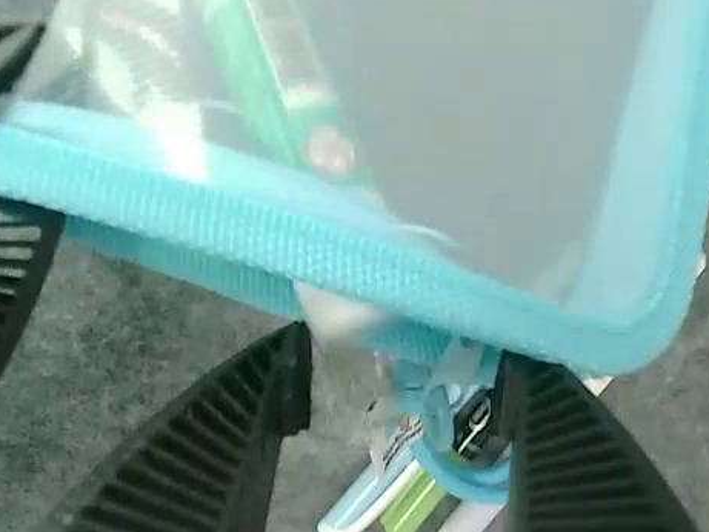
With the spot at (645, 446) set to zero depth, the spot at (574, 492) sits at -0.155m.
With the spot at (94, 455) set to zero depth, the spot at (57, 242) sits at -0.130m.
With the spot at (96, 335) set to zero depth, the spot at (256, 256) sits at -0.129m.
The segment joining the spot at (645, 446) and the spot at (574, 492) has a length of 0.175m.
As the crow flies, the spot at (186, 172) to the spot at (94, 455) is 0.172m.
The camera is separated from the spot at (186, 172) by 0.112m.
